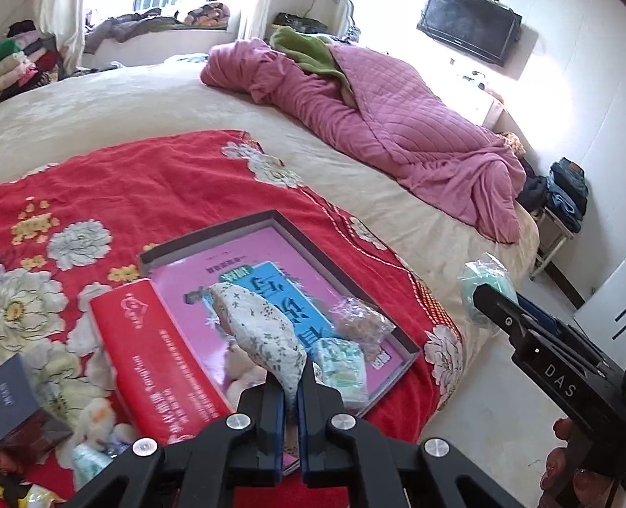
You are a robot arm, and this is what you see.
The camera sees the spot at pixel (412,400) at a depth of 32.3cm.
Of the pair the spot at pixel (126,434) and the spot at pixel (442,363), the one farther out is the spot at pixel (442,363).
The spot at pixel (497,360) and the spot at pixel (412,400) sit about 101.8cm from each other.
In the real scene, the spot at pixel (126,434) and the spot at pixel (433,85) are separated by 239.1cm, point to point.
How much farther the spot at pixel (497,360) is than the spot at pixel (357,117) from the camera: 18.4cm.
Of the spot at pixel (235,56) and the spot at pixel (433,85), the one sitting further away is the spot at pixel (433,85).
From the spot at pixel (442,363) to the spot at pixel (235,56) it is 112.3cm.
